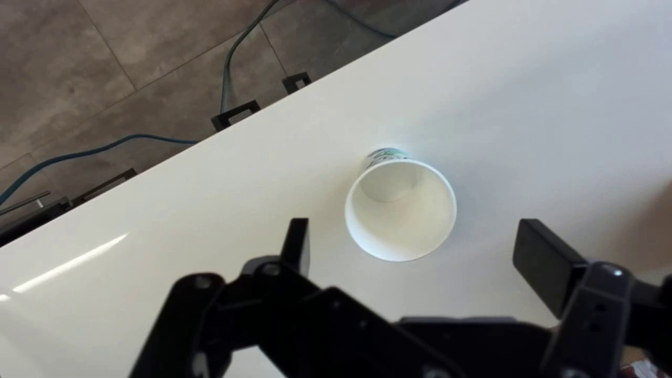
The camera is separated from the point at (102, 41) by 120 cm.
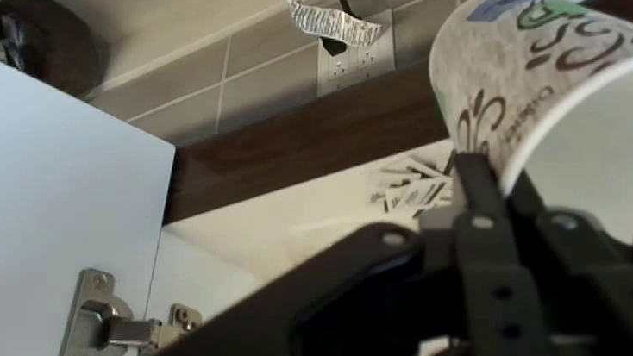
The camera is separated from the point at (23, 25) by 112 cm.
